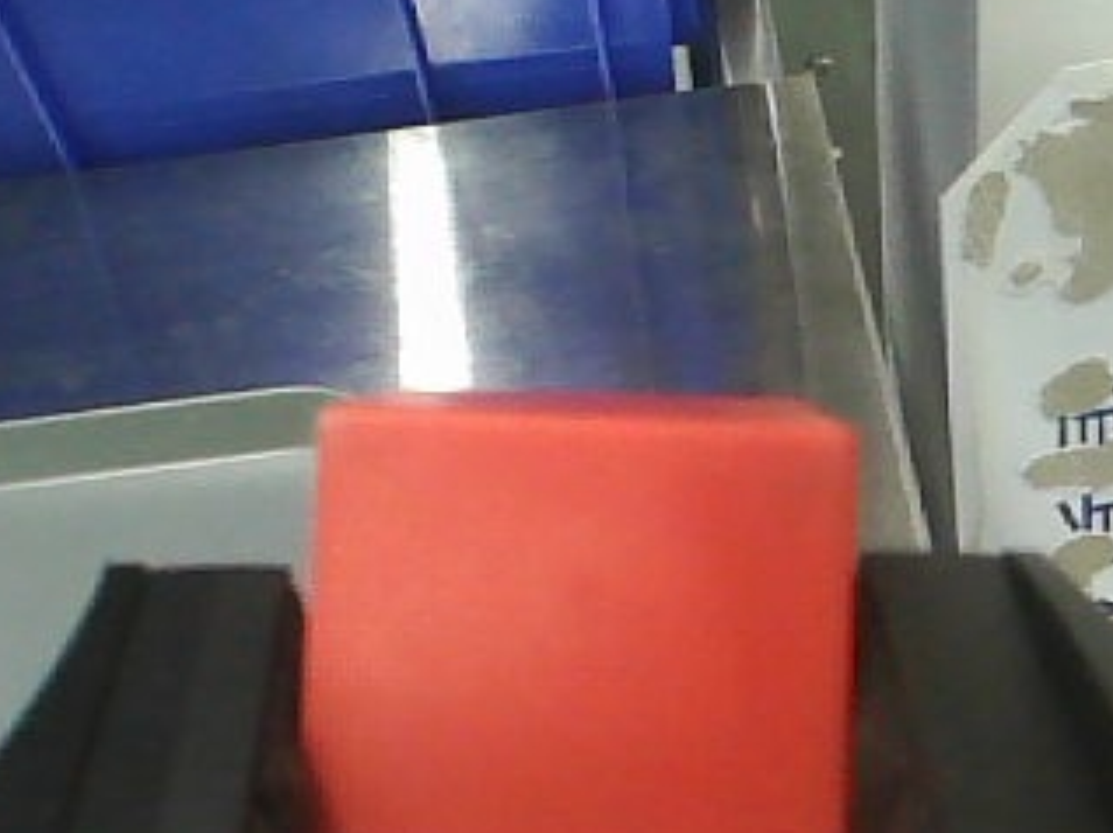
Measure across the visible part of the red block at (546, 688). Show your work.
Physical span ≈ 3.4 cm
Endpoints: (306, 683), (849, 695)
Apparent span = √((849 - 306)² + (695 - 683)²) = 543 px
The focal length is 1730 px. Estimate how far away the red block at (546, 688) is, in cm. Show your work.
Distance = focal length · physical span / apparent span = 1730 · 3.4 / 543 = 10.8 cm
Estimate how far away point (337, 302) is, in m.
0.53
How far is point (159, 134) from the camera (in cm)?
61.5
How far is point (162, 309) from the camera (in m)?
0.54
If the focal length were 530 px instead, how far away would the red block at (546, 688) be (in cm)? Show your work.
Distance = focal length · physical span / apparent span = 530 · 3.4 / 543 = 3.3 cm
